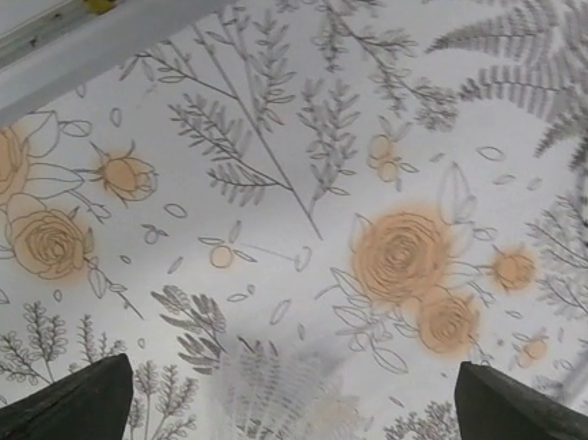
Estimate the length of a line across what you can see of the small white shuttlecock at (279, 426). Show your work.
True size: about 7.0 cm
Endpoints: (214, 428), (362, 424)
Size in pixels = sqrt((362 - 214)^2 + (428 - 424)^2) = 148 px
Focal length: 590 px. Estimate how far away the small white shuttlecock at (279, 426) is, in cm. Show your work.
Distance = focal length * true size / size in pixels = 590 * 7.0 / 148 = 27.9 cm
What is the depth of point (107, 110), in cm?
20.7
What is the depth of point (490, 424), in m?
0.124
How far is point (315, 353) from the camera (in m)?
0.259
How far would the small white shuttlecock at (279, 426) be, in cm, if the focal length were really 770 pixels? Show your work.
Distance = focal length * true size / size in pixels = 770 * 7.0 / 148 = 36.4 cm
